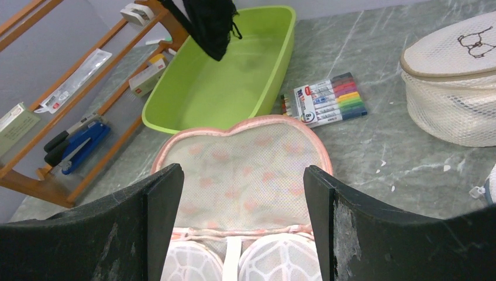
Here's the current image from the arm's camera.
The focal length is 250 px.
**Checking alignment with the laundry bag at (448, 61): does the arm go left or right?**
Right.

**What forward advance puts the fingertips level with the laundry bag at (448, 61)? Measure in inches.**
8.5 in.

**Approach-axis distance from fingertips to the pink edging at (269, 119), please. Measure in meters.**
0.197 m.

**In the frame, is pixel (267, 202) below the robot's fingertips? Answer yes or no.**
Yes.

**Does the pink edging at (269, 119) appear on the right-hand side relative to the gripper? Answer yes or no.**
Yes.

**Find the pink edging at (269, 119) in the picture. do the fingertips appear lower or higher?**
Lower.

